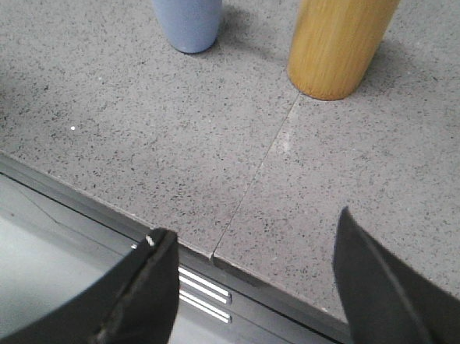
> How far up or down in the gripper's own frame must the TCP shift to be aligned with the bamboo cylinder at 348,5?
up: 0.069 m
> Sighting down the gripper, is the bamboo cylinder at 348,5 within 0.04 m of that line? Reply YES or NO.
NO
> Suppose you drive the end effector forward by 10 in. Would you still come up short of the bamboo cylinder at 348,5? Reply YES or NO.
NO
